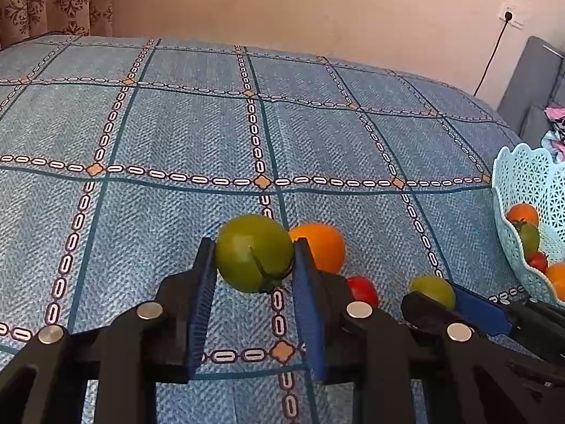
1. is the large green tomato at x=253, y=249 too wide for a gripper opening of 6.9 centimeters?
no
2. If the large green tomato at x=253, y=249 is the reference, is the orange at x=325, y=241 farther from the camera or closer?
farther
